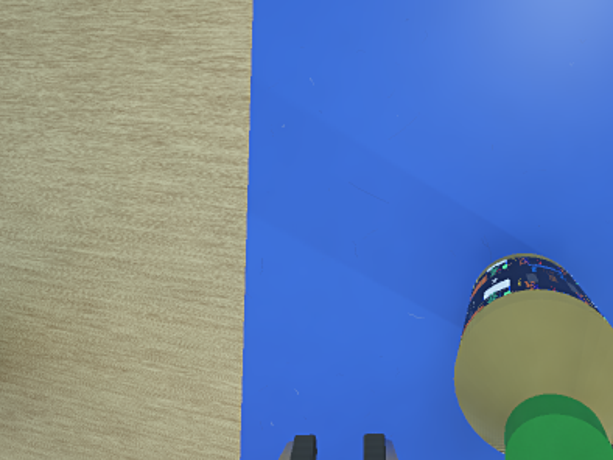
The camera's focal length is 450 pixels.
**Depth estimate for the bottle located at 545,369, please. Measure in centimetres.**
14.0 cm.

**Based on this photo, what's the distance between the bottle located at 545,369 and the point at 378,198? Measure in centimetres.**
18.6 cm.

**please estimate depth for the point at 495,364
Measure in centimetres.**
15.5 cm.

